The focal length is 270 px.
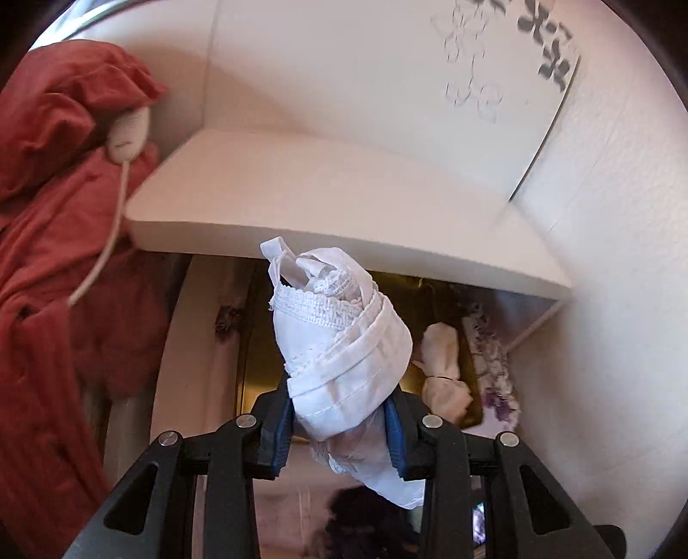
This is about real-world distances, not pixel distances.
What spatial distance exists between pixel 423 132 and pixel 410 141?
0.03m

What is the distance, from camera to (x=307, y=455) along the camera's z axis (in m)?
0.24

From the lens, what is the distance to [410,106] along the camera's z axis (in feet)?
0.95

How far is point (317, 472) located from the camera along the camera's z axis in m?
0.23

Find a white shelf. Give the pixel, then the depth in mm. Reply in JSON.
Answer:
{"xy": [301, 194], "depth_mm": 196}

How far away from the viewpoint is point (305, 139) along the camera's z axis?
30.1 centimetres

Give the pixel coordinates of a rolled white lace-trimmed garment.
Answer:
(340, 344)

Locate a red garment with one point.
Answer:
[52, 215]

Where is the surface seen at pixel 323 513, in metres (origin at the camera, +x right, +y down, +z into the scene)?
(-0.021, 0.285, 0.251)

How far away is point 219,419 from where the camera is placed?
0.23 metres

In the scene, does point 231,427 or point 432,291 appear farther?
point 432,291

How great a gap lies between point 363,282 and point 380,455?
2.85 inches

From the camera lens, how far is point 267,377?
0.903 feet

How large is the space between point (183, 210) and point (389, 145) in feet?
0.99

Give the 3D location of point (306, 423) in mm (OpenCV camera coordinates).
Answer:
(-12, 46, 85)

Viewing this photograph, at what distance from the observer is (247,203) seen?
0.18 meters

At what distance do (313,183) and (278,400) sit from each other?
0.18 meters

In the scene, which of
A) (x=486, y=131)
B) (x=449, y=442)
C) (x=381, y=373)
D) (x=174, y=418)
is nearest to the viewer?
(x=449, y=442)

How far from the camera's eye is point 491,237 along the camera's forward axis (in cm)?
24.9

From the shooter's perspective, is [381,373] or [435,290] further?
[435,290]
